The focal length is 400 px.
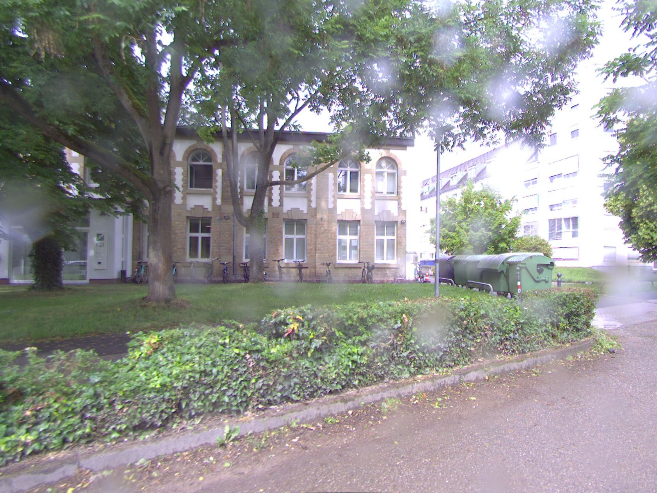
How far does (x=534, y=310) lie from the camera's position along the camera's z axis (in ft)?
18.6

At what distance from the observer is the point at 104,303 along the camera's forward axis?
326 inches

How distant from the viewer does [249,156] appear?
2201 cm

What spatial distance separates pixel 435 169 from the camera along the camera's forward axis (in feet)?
35.0

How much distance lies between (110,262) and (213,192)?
580 cm

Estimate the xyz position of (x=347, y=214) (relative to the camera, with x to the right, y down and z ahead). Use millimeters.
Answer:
(1057, -1702, 22058)

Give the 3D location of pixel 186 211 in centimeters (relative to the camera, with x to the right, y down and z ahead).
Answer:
(-736, -176, 2140)

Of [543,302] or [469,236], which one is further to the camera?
[469,236]

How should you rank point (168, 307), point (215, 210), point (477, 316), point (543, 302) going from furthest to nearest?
1. point (215, 210)
2. point (168, 307)
3. point (543, 302)
4. point (477, 316)

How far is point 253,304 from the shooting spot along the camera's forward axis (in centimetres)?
938

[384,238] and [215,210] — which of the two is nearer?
[215,210]

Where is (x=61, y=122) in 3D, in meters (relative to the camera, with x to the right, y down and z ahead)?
(-5.01, -2.23, 7.86)

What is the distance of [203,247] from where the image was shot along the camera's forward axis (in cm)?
2608

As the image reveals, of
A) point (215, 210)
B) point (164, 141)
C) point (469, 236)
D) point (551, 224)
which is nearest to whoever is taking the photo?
point (164, 141)

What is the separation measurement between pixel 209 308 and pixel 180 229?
563 inches

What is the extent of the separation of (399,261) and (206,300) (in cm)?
1470

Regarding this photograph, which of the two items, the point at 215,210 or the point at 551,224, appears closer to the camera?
the point at 215,210

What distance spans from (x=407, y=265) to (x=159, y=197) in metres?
15.8

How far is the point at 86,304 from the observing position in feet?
27.1

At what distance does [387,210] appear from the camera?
22.3 meters

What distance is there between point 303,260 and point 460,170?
52.9 metres

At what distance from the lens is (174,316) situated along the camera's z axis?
729cm

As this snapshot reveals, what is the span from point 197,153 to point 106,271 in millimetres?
8577
